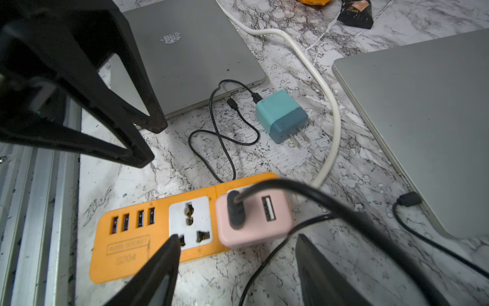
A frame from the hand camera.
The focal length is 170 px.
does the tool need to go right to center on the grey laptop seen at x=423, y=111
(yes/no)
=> yes
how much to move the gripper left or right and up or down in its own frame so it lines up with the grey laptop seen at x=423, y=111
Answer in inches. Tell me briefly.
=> Move 8.1 in to the right and 1.5 in up.
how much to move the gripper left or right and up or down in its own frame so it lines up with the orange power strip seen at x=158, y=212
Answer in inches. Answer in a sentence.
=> It's 2.7 in to the left and 0.9 in down in the gripper's frame.
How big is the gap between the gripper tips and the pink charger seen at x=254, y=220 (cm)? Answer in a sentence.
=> The pink charger seen at x=254, y=220 sits 1.7 cm from the gripper's fingertips.
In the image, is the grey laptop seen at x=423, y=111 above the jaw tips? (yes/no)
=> Yes.
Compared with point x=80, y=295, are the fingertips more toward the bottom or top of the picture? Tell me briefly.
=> The fingertips are closer to the top edge than point x=80, y=295.
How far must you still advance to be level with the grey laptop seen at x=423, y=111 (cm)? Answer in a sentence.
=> The remaining forward travel before the fingers are even with the grey laptop seen at x=423, y=111 is 12.8 cm.
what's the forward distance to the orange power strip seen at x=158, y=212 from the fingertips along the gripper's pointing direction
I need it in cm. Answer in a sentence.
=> Along where the gripper points, the separation between its tips and the orange power strip seen at x=158, y=212 is 4.4 cm.
